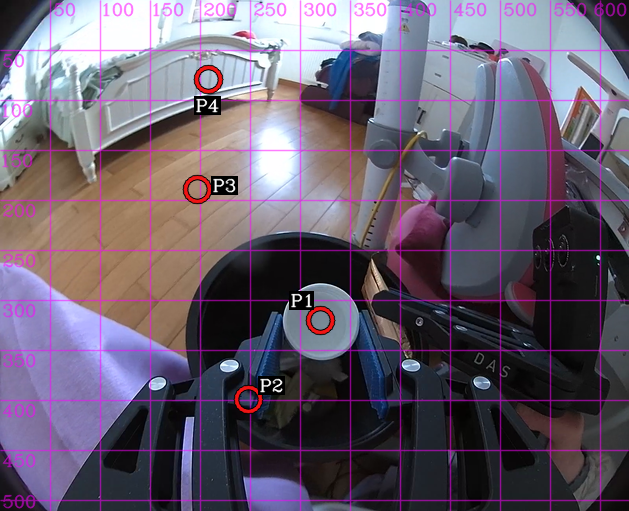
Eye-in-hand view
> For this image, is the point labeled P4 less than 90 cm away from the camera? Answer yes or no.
no
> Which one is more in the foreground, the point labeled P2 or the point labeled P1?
the point labeled P2
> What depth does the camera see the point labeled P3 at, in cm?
98.0 cm
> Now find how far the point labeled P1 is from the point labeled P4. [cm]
191.5 cm
